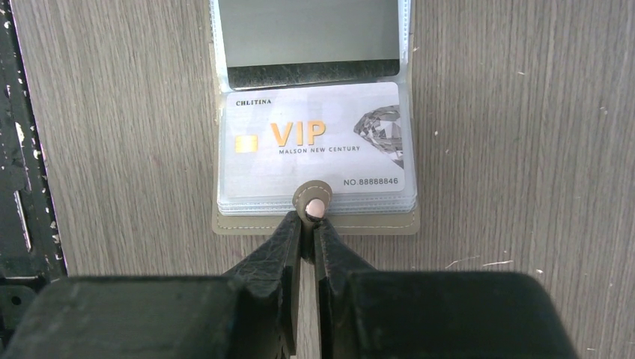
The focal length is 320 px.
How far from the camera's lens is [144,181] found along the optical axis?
18.9 cm

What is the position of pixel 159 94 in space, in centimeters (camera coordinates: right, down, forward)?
(-8.5, -4.9, 17.8)

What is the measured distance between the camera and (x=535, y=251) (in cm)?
18.5

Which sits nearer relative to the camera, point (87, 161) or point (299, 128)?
point (299, 128)

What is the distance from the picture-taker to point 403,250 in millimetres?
189

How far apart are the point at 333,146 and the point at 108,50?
0.441 feet

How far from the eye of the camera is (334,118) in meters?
0.156

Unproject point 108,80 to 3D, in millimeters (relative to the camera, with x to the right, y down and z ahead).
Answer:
(-113, -57, 178)

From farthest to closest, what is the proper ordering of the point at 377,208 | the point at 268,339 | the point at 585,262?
1. the point at 585,262
2. the point at 377,208
3. the point at 268,339

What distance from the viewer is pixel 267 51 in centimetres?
15.8

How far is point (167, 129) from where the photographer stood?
0.182 metres

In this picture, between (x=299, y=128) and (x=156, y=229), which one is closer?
(x=299, y=128)

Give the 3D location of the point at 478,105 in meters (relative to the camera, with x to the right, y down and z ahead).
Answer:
(0.087, -0.041, 0.170)

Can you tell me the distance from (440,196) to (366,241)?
49 millimetres

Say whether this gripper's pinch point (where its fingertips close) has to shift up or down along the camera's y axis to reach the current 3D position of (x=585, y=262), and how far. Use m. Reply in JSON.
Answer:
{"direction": "down", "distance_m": 0.027}

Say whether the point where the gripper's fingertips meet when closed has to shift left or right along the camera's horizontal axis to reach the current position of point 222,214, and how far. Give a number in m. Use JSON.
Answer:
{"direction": "left", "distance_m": 0.043}

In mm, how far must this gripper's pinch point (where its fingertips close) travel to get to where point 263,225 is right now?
25

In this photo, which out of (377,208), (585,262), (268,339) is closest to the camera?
(268,339)

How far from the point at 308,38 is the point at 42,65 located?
0.150 metres

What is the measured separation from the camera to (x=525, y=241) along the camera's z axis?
184mm

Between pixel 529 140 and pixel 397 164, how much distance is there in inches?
3.15

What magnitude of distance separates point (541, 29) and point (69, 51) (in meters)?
0.248

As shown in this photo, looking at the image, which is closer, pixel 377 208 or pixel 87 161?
pixel 377 208

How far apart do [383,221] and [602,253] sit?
13.8 cm

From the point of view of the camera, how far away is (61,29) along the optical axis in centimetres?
17.3

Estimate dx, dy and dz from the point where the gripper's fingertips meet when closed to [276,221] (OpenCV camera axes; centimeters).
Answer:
(-1.5, 0.1, 1.0)

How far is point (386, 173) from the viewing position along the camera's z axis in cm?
15.2
